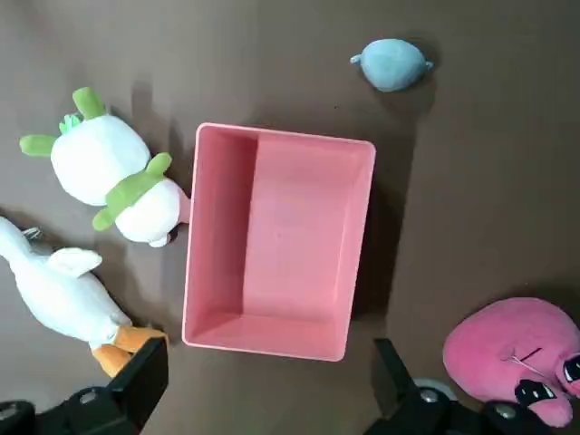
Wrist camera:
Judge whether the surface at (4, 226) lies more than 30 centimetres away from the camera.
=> Yes
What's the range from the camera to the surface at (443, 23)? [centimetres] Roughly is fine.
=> 54 centimetres or so.
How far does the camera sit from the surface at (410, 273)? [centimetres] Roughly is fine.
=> 60 centimetres, roughly.
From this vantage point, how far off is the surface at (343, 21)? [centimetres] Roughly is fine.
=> Roughly 54 centimetres from the viewpoint.
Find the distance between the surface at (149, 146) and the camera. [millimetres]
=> Roughly 574 millimetres from the viewpoint.
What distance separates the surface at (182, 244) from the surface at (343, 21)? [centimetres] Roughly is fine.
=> Close to 44 centimetres.
